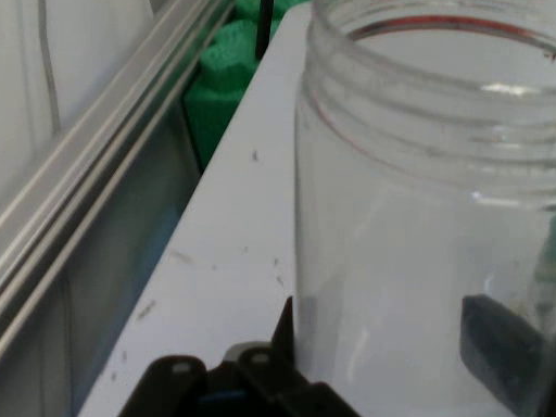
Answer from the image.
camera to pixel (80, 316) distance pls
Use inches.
31.1 in
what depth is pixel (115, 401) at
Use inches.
16.5 in
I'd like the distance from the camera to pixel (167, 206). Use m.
0.988 m
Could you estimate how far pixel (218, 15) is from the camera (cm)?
95.0 cm
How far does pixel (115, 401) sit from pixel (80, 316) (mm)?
394 mm
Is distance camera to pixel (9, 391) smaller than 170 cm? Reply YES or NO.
YES
